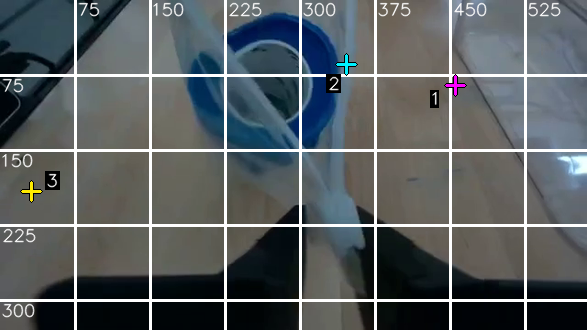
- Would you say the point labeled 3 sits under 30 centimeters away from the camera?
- yep
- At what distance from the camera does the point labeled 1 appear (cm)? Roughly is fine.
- roughly 24 centimeters
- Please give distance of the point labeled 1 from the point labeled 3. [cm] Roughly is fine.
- roughly 31 centimeters
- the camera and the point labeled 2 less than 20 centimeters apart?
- nope
